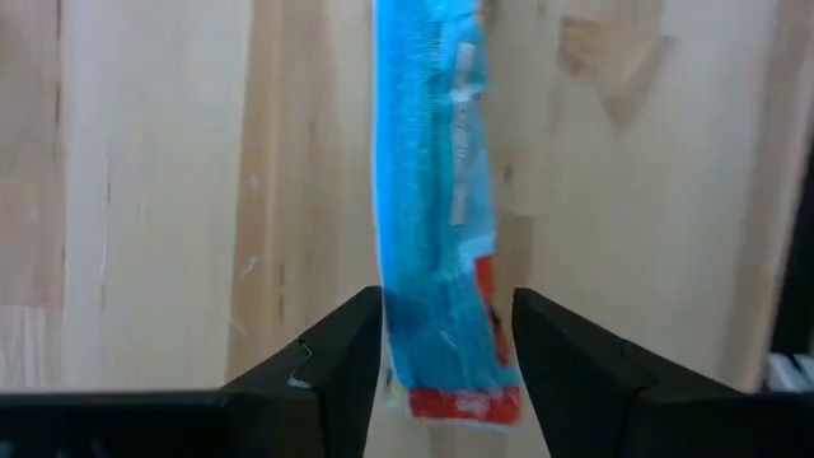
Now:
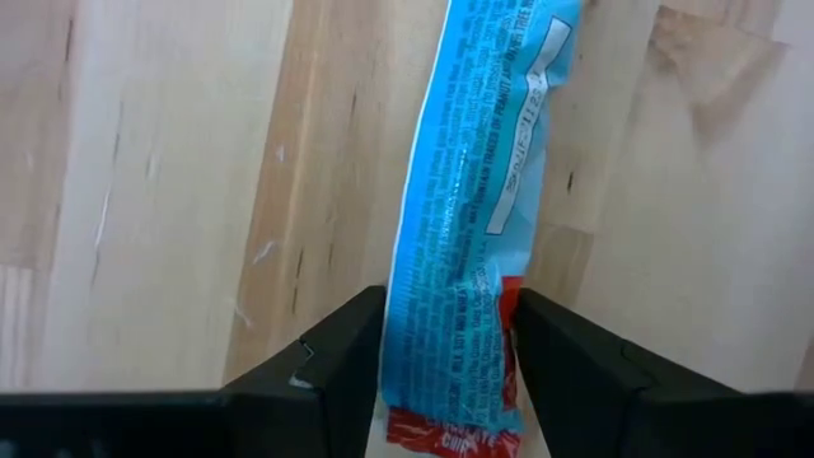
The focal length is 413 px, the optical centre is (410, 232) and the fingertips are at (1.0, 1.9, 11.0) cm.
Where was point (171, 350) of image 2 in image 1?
[177, 360]
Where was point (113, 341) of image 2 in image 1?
[125, 357]
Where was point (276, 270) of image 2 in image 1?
[262, 282]
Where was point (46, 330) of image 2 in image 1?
[62, 355]
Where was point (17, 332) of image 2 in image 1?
[37, 362]
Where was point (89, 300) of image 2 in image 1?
[98, 326]
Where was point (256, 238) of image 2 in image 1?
[241, 256]
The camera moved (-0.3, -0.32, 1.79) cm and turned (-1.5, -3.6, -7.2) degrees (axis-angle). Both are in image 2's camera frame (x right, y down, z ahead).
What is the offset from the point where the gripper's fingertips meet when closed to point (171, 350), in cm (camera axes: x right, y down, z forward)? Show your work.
Match in image 1: (177, 360)
Lens distortion: small
Corrected for the turn = (177, 360) rotated by (1.5, 3.6, 7.2) degrees = (199, 317)
Disparity in y = 317 - 350 = -33 px
Pixels from centre = 317 - 232 = 85 px
Depth = (focal length · move down - pixels from centre · move ahead) / disparity = (413 · (-0.32) - 85 · 1.79) / (-33) = (-132.16 - 152.15) / (-33) = -284.31 / (-33) = 8.6 cm
Right of the camera = (x - centre x) · depth / focal length = (171 - 410) · 8.6 / 413 = -5.0 cm
Down from the camera = (y - centre y) · depth / focal length = (350 - 232) · 8.6 / 413 = 2.5 cm
Offset = (right, down, depth) - fingertips = (-5.0, 2.5, 8.6) - (1.0, 1.9, 11.0) = (-6.0, 0.6, -2.4) cm
Between the fingers? no
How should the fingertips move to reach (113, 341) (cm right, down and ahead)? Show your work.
Match in image 1: (125, 357)
Lens distortion: small
Corrected for the turn = (125, 357) rotated by (1.5, 3.6, 7.2) degrees = (151, 307)
Disparity in x = 151 - 113 = 38 px
Pixels from centre = 151 - 410 = -259 px
Depth = (focal length · move right - pixels from centre · move ahead) / disparity = (413 · (-0.3) - (-259) · 1.79) / 38 = (-123.9 - (-463.61)) / 38 = 339.71 / 38 = 8.9 cm
Right of the camera = (x - centre x) · depth / focal length = (113 - 410) · 8.9 / 413 = -6.4 cm
Down from the camera = (y - centre y) · depth / focal length = (341 - 232) · 8.9 / 413 = 2.3 cm
Offset = (right, down, depth) - fingertips = (-6.4, 2.3, 8.9) - (1.0, 1.9, 11.0) = (-7.4, 0.4, -2.1) cm
Between the fingers? no
